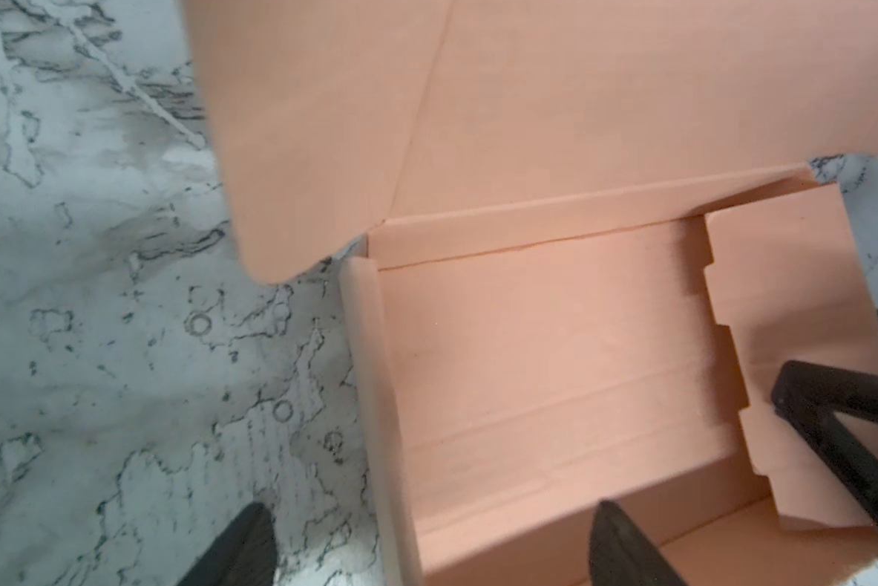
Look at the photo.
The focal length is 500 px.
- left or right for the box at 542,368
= right
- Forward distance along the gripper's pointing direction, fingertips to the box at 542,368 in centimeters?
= 5.9
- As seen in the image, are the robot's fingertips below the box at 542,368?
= yes
